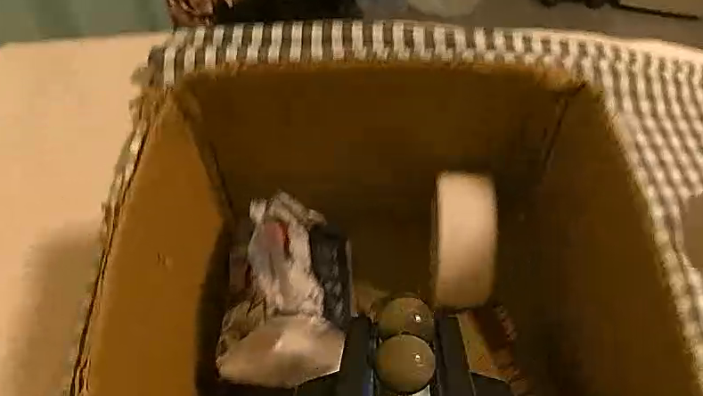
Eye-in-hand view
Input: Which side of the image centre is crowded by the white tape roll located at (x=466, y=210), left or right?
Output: right
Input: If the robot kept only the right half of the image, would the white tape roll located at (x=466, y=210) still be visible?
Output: yes
